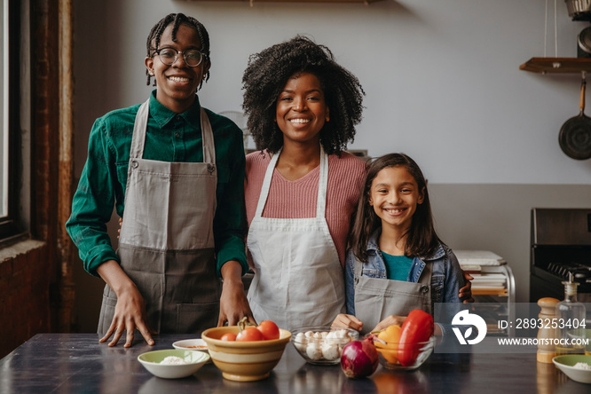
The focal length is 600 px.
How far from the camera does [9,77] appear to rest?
8.51ft

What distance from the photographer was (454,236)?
331 centimetres

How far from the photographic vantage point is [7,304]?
2293 millimetres

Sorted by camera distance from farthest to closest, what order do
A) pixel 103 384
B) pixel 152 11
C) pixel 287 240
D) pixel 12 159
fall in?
pixel 152 11 > pixel 12 159 > pixel 287 240 > pixel 103 384

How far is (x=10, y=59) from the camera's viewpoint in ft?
8.51

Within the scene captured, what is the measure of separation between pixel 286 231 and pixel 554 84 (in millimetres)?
2224

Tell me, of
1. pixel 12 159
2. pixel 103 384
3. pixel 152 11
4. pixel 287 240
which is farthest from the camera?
pixel 152 11

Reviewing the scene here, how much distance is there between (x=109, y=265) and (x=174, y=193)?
0.83ft

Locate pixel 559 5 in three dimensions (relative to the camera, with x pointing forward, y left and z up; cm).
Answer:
(325, -143, 103)

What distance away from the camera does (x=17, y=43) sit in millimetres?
2677

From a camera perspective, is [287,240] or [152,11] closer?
[287,240]

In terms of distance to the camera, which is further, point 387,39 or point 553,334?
point 387,39

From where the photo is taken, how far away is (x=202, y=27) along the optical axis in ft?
5.39

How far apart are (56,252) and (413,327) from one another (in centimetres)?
227

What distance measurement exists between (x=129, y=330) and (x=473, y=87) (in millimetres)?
2491

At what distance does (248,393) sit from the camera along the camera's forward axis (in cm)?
108

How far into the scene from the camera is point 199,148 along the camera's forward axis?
1.66 m

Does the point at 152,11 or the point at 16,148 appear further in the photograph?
the point at 152,11

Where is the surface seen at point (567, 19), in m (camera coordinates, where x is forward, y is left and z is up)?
(3.26, -1.47, 0.96)

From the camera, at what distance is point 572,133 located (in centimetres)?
326

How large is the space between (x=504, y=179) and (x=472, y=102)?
1.51 feet

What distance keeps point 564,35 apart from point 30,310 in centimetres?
302

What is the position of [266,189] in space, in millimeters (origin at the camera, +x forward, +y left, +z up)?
(1787, 86, 22)
